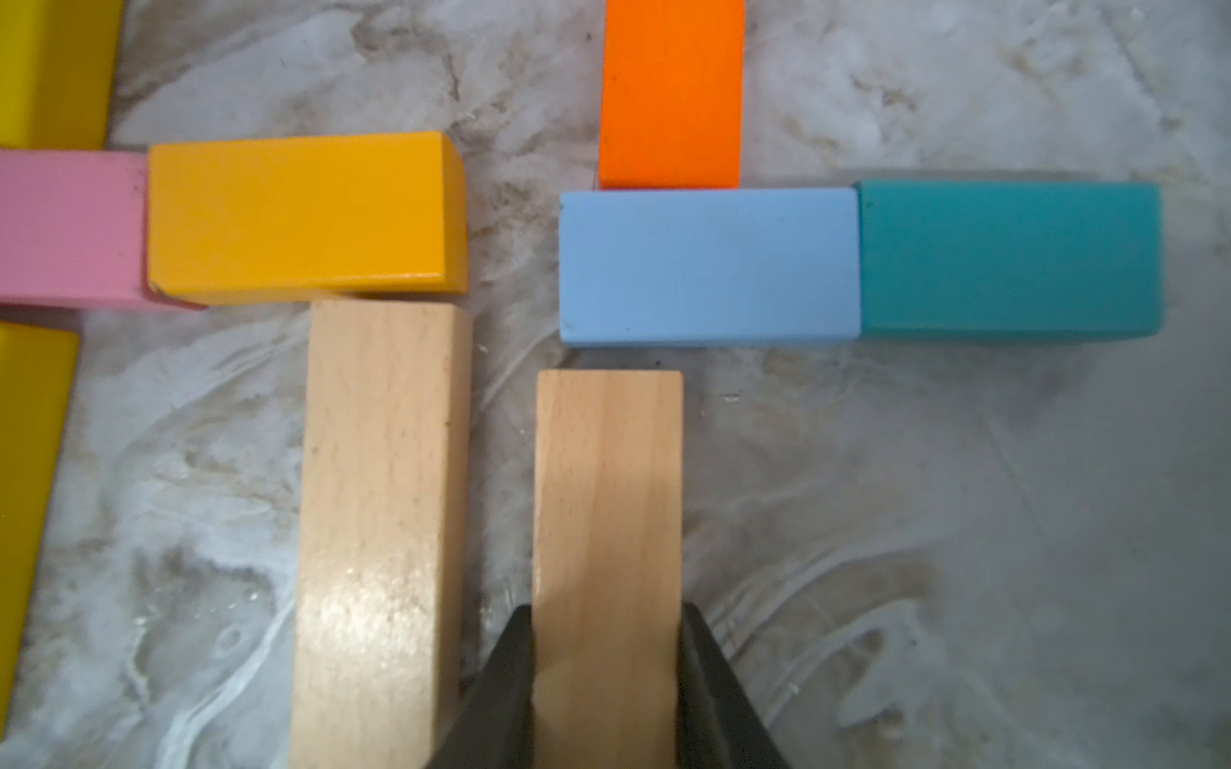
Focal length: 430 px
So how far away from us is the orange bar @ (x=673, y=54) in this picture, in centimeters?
around 8.8 cm

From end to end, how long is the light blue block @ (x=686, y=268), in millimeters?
around 59 mm

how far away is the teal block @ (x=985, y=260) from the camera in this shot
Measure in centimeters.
around 8.6 cm

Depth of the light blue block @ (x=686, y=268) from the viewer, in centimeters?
around 8.5 cm

